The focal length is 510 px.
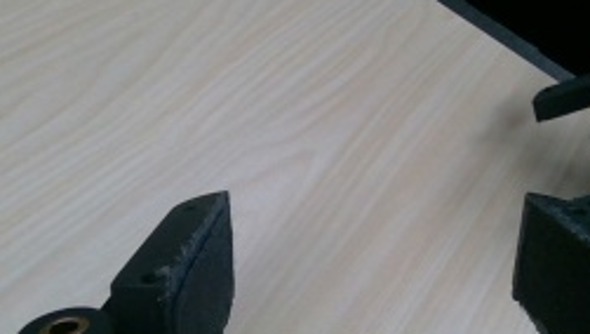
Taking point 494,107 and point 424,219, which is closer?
point 424,219

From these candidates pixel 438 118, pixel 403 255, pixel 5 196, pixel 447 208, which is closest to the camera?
pixel 5 196

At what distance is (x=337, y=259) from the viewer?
273mm

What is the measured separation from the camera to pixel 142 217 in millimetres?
265

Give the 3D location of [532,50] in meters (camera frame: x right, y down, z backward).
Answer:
(0.221, -0.109, -0.467)

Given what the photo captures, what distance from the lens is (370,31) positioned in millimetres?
396

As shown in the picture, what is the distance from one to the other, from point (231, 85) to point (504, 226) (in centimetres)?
19.4

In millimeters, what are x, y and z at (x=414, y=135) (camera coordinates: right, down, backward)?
(81, -21, -341)

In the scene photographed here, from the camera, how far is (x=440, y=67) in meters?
0.388

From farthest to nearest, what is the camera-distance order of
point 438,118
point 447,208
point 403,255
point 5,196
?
point 438,118
point 447,208
point 403,255
point 5,196

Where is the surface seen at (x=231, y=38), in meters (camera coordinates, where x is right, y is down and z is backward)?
(-0.042, -0.087, -0.358)

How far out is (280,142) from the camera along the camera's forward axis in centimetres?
31.4

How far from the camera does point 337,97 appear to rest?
34.7 cm

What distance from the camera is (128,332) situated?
7.0 cm

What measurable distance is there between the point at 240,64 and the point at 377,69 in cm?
9.9

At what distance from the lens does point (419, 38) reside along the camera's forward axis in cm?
40.3

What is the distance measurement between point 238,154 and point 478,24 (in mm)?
312

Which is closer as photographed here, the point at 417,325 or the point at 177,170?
the point at 417,325

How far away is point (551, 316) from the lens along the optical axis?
0.278 feet

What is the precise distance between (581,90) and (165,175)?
0.259m

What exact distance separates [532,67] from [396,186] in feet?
0.630

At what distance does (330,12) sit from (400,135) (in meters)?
0.121
